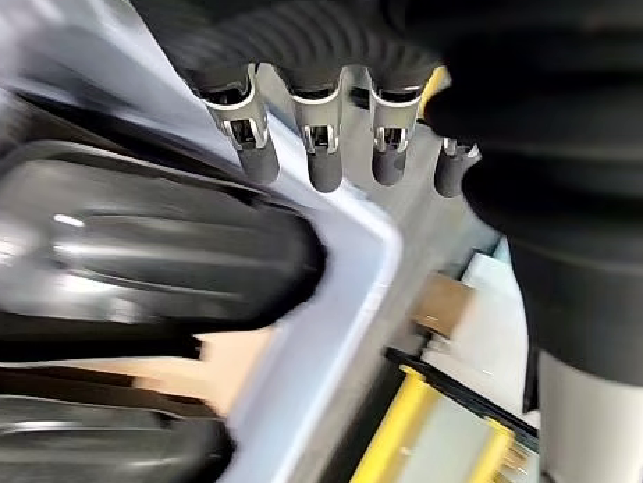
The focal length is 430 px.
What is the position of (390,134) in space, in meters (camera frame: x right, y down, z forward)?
(0.025, -0.038, 0.156)

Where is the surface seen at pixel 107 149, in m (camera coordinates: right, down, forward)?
(-0.142, -0.061, 0.306)

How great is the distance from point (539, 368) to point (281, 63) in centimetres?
7.7

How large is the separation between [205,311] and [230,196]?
113 millimetres

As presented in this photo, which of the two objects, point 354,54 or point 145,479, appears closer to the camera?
point 354,54

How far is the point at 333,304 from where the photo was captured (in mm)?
466

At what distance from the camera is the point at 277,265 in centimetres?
44.5

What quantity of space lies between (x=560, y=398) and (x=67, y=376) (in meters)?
0.359

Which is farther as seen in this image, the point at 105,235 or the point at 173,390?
the point at 173,390

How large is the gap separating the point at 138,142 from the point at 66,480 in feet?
0.901

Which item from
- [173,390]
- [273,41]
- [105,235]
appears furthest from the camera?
[173,390]

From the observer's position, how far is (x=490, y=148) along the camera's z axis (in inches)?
2.38

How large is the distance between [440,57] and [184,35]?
0.176 feet

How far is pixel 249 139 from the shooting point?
0.520 feet

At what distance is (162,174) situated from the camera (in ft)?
1.088

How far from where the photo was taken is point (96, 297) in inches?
13.26

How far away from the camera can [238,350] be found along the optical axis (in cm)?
45.1

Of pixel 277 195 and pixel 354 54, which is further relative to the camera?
pixel 277 195

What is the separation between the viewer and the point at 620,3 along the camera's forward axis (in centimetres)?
4.3

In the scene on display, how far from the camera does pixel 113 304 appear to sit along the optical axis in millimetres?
348

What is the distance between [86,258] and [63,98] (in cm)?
10.6

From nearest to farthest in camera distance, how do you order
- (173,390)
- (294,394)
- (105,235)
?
(105,235) < (173,390) < (294,394)

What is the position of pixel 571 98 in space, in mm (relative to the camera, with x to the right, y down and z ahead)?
(28, -16, 49)
